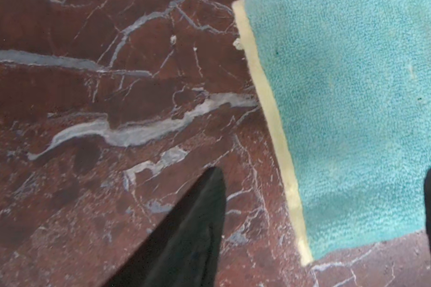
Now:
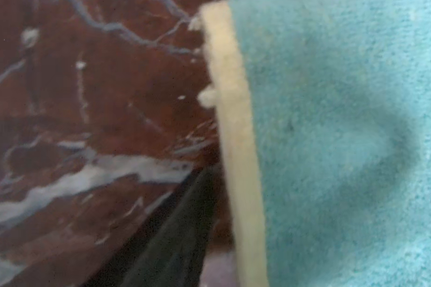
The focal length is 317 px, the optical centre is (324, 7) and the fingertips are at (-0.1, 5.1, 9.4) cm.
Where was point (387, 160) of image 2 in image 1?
[359, 81]
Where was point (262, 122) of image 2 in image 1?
[262, 51]
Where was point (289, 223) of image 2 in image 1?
[295, 117]
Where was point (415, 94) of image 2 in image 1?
[367, 33]
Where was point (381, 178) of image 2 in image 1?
[356, 93]
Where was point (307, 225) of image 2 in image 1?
[309, 120]
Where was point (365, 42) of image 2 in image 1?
[320, 4]
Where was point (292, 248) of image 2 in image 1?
[301, 133]
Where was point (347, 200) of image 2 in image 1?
[334, 107]
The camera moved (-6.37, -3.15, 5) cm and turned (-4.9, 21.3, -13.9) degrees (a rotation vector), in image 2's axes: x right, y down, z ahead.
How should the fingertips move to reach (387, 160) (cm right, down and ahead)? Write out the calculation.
In image 1: (359, 81)
Lens distortion: small
Without the rotation = (359, 81) rotated by (4.9, -21.3, 13.9) degrees = (224, 47)
Disparity in x = 224 − 387 = -163 px
Pixels from centre = 224 − 324 = -100 px
Depth = (focal length × move right − pixels from centre × move ahead) ÷ disparity = (317 × (-6.37) − (-100) × 5) ÷ (-163) = (-2019.29 − (-500)) ÷ (-163) = -1519.29 ÷ (-163) = 9.3 cm
Right of the camera ≈ 1.9 cm
Down from the camera ≈ 4.2 cm
Offset = (right, down, depth) − fingertips = (1.9, 4.2, 9.3) − (-0.1, 5.1, 9.4) = (2.0, -0.9, -0.1) cm
Between the fingers? yes
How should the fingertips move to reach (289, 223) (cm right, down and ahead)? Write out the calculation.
In image 1: (295, 117)
Lens distortion: small
Without the rotation = (295, 117) rotated by (4.9, -21.3, 13.9) degrees = (143, 73)
Disparity in y = 73 − 223 = -150 px
Pixels from centre = 73 − 7 = 66 px
Depth = (focal length × move down − pixels from centre × move ahead) ÷ disparity = (317 × (-3.15) − 66 × 5) ÷ (-150) = (-998.55 − 330) ÷ (-150) = -1328.55 ÷ (-150) = 8.9 cm
Right of the camera ≈ -1.0 cm
Down from the camera ≈ 5.7 cm
Offset = (right, down, depth) − fingertips = (-1.0, 5.7, 8.9) − (-0.1, 5.1, 9.4) = (-0.9, 0.6, -0.5) cm
Between the fingers? yes
